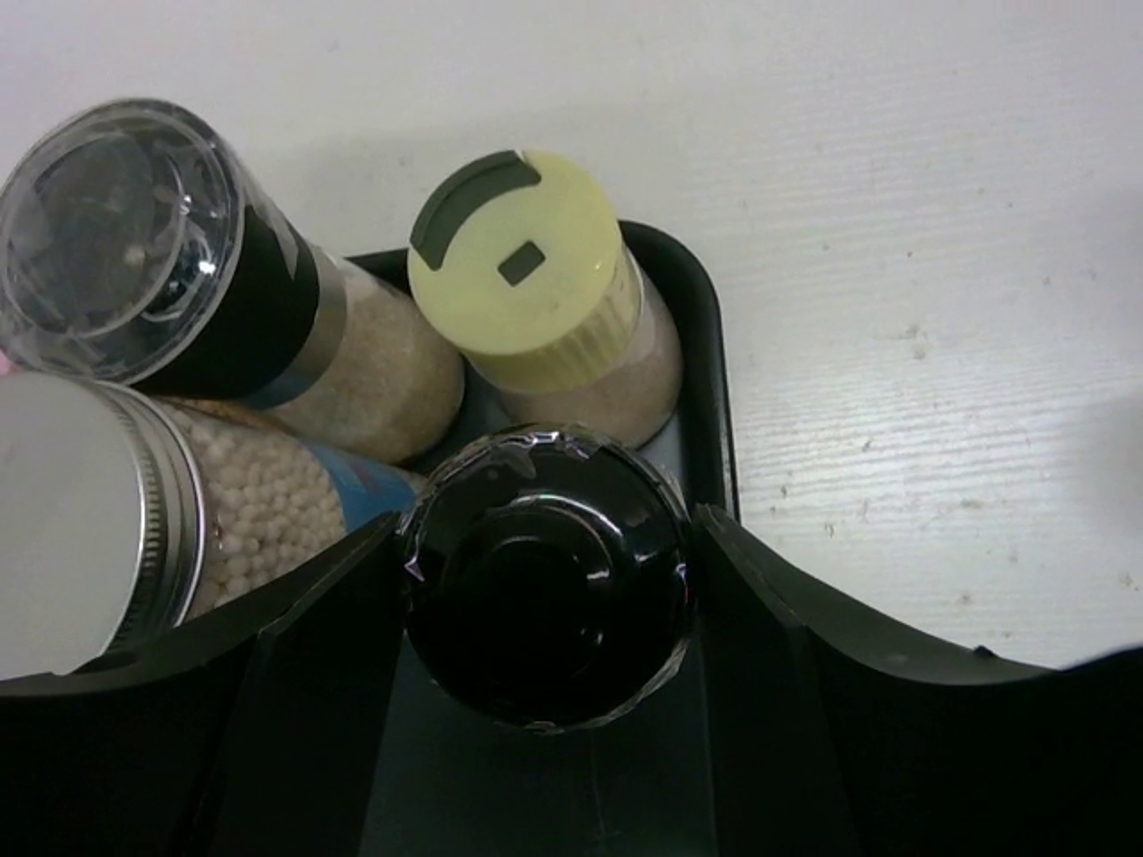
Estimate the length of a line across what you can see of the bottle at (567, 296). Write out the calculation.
Real span ≈ 4.2 cm
Edges: (465, 353), (634, 260)
Span in pixels = sqrt((634 - 465)^2 + (353 - 260)^2) = 193 px
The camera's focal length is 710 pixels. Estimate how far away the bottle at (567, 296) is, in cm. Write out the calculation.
Distance = focal length * real span / span in pixels = 710 * 4.2 / 193 = 15.5 cm
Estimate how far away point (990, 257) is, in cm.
23.2
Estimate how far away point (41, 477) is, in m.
0.11
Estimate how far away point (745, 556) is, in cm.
11.3
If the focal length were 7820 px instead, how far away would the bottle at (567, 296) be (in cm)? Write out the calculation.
Distance = focal length * real span / span in pixels = 7820 * 4.2 / 193 = 170.2 cm
